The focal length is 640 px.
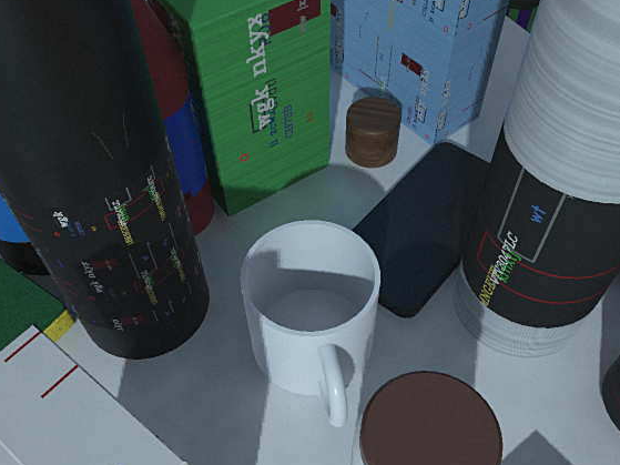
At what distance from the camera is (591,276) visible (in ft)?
1.111

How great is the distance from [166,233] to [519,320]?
0.213 metres

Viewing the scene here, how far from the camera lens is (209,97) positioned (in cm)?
39.8

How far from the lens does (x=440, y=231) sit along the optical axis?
46.8 cm

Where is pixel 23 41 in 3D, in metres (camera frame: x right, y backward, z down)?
(-0.103, -0.232, -0.068)

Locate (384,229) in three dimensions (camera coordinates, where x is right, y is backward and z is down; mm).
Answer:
(55, -470, -2)

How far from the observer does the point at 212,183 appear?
48.3 cm

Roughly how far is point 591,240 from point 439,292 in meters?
0.146

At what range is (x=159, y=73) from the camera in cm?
36.8

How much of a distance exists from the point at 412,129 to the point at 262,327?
26.2 cm

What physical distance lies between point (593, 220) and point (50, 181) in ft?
0.817

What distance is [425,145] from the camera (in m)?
0.533

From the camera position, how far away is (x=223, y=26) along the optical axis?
1.213 ft

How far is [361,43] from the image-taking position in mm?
539
